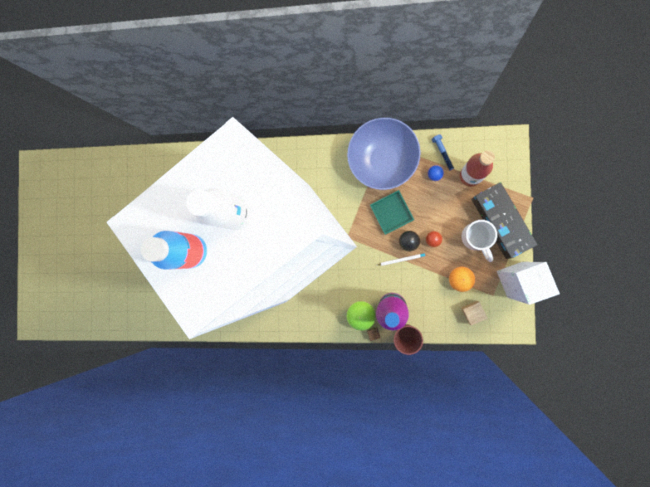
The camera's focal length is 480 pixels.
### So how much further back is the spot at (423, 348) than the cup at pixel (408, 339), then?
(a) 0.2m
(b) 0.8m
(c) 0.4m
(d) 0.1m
b

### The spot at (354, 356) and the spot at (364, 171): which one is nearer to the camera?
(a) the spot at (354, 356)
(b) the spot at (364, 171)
b

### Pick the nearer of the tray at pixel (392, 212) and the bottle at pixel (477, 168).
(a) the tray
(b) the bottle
b

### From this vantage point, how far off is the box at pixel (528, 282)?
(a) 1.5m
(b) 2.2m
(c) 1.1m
c

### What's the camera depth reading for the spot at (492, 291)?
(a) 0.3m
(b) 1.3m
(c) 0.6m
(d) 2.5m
b

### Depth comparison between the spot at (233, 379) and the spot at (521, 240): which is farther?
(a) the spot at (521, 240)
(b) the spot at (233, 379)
b

